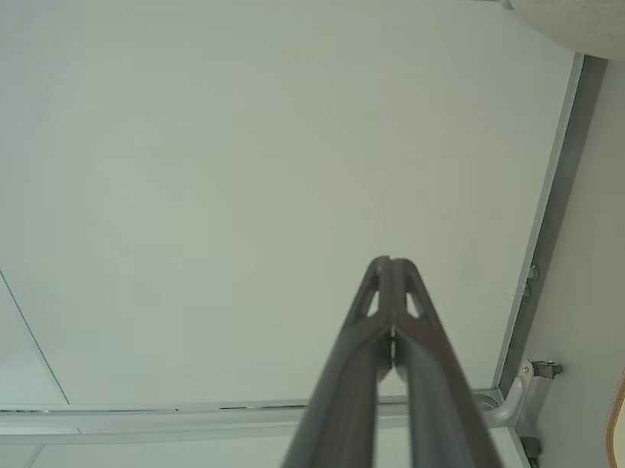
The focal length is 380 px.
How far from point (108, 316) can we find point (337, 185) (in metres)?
0.630

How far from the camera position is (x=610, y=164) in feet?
1.999

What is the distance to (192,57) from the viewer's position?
687 millimetres

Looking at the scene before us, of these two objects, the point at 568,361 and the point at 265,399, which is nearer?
the point at 568,361

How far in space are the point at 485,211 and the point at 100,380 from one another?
105.6 centimetres

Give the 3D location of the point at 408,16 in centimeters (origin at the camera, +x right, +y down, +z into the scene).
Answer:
(16.2, -37.3, 61.9)

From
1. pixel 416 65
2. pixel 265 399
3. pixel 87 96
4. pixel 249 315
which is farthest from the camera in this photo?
pixel 265 399

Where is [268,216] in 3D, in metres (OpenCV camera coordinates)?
(-0.089, -0.036, 0.810)

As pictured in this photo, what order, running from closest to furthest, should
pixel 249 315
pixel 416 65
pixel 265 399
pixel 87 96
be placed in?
1. pixel 416 65
2. pixel 87 96
3. pixel 249 315
4. pixel 265 399

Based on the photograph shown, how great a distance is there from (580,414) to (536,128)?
2.000ft

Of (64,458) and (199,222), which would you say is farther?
(64,458)

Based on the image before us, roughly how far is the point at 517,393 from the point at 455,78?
730 mm

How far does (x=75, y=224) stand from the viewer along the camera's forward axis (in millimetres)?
852

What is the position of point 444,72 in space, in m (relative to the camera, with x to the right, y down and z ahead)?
(0.238, -0.294, 0.650)

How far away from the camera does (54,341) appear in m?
1.008

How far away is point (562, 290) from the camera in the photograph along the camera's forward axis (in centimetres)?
76.4

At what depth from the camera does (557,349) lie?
78.3 centimetres

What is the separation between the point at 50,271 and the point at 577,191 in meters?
1.158

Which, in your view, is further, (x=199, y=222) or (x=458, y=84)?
(x=199, y=222)

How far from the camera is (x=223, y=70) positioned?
0.692 metres

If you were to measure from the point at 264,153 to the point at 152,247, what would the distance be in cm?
32.6

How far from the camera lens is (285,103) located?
0.707 meters

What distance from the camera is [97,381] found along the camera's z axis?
1.064m
